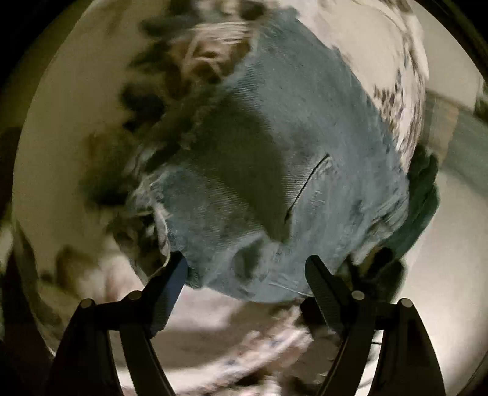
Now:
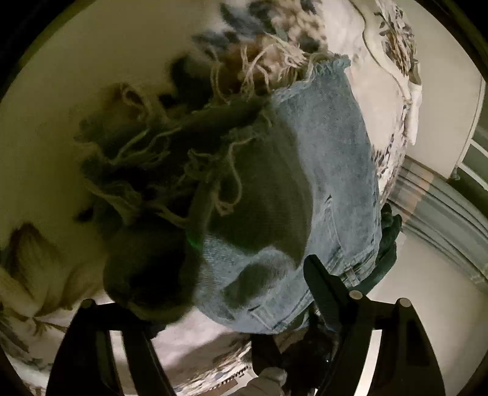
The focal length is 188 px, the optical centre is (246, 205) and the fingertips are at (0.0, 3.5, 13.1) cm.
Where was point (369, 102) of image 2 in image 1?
[358, 44]
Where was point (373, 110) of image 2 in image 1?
[367, 49]
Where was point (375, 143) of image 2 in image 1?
[377, 83]
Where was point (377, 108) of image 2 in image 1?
[371, 47]
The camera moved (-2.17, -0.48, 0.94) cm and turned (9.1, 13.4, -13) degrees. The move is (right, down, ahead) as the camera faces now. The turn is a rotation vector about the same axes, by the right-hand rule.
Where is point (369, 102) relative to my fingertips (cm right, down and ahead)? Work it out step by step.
In image 1: (358, 44)
Lens distortion: too large to triangulate
Depth by eye ~ 16.5 cm
Right of the camera ~ 15.0 cm
Down from the camera ~ -12.6 cm
From the fingertips = (right, down, depth) - fingertips = (15.0, -12.6, 16.5) - (0.0, 3.5, 13.1) = (15.0, -16.1, 3.4) cm
Between the fingers? no
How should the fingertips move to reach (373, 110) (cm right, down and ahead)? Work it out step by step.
In image 1: (367, 49)
Lens distortion: too large to triangulate
Depth by eye ~ 17.9 cm
Right of the camera ~ 16.7 cm
Down from the camera ~ -12.6 cm
From the fingertips = (right, down, depth) - fingertips = (16.7, -12.6, 17.9) - (0.0, 3.5, 13.1) = (16.7, -16.1, 4.8) cm
Between the fingers? no
